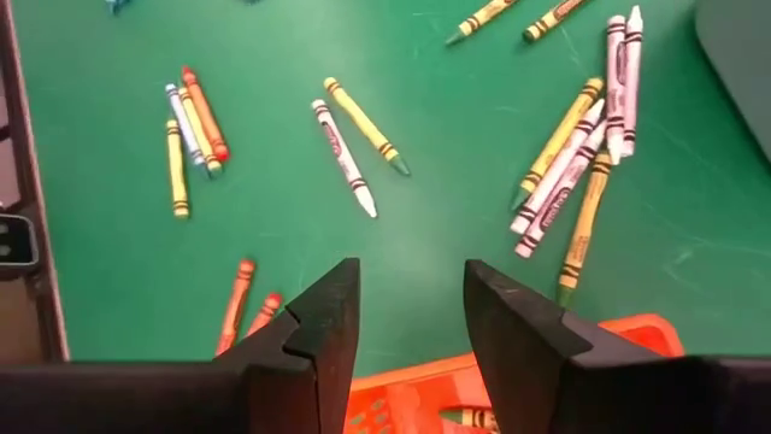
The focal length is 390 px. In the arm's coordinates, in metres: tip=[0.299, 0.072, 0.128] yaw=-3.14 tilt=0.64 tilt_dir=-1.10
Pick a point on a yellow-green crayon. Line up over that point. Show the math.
Yellow-green crayon: at (555, 19)
Where the gripper would land: (472, 289)
Error right in the image ≈ 0.058 m
Error up in the image ≈ 0.163 m
Image right, in the arm's axes = (cos(yaw), sin(yaw)) = (cos(-3.14), sin(-3.14)) = (-1.000, -0.002)
Image up, in the arm's axes = (-sin(yaw), cos(yaw)) = (0.002, -1.000)
Move = error right * image right + error up * image up = 0.058 * (-1.000, -0.002) + 0.163 * (0.002, -1.000) = (-0.058, -0.163) m
Target = tip + move = (0.299, 0.072) + (-0.058, -0.163) = (0.241, -0.091) m
Length of the move = sqrt((-0.058)^2 + (-0.163)^2) = 0.173 m
Already lined up (within 0.02 m)? 0.173 >= 0.02, so no
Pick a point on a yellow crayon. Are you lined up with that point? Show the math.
Yellow crayon: at (181, 205)
Where the gripper would land: (472, 289)
Error right in the image ≈ -0.204 m
Error up in the image ≈ 0.059 m
Image right, in the arm's axes = (cos(yaw), sin(yaw)) = (cos(-3.14), sin(-3.14)) = (-1.000, -0.002)
Image up, in the arm's axes = (-sin(yaw), cos(yaw)) = (0.002, -1.000)
Move = error right * image right + error up * image up = -0.204 * (-1.000, -0.002) + 0.059 * (0.002, -1.000) = (0.204, -0.059) m
Target = tip + move = (0.299, 0.072) + (0.204, -0.059) = (0.503, 0.013) m
Length of the move = sqrt(0.204^2 + (-0.059)^2) = 0.212 m
Lined up (within 0.02 m)? 0.212 >= 0.02, so no
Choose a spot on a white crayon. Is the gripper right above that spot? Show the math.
White crayon: at (357, 182)
Where the gripper would land: (472, 289)
Error right in the image ≈ -0.069 m
Error up in the image ≈ 0.067 m
Image right, in the arm's axes = (cos(yaw), sin(yaw)) = (cos(-3.14), sin(-3.14)) = (-1.000, -0.002)
Image up, in the arm's axes = (-sin(yaw), cos(yaw)) = (0.002, -1.000)
Move = error right * image right + error up * image up = -0.069 * (-1.000, -0.002) + 0.067 * (0.002, -1.000) = (0.069, -0.067) m
Target = tip + move = (0.299, 0.072) + (0.069, -0.067) = (0.368, 0.005) m
Length of the move = sqrt(0.069^2 + (-0.067)^2) = 0.096 m
Lined up (within 0.02 m)? 0.096 >= 0.02, so no
